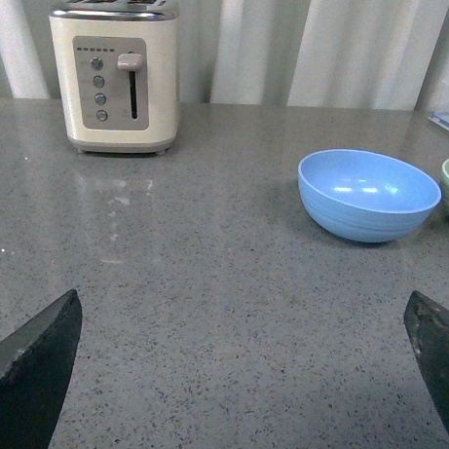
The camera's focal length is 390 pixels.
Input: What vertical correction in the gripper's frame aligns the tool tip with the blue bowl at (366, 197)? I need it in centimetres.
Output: 11.7cm down
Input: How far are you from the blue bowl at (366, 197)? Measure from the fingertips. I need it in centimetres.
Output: about 36.5cm
